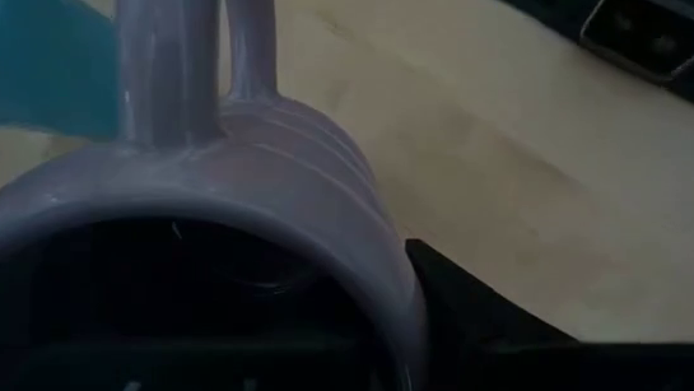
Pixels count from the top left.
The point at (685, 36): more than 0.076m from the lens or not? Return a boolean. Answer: True
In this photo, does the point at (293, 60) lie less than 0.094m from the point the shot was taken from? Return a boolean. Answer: False
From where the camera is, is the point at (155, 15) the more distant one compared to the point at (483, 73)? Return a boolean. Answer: False
